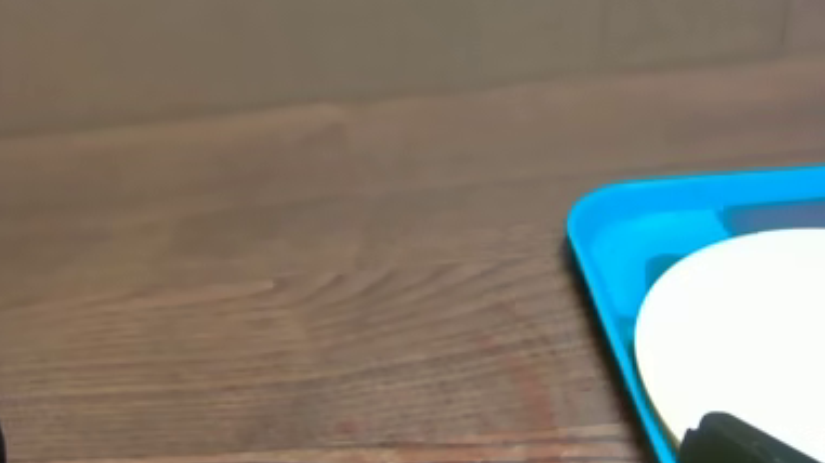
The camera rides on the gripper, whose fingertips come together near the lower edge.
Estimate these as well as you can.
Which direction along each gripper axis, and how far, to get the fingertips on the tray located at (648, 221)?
It's 175 millimeters right, 120 millimeters down and 287 millimeters forward in the gripper's frame.
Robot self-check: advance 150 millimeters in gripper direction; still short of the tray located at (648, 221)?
Yes
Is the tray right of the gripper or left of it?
I'm going with right.
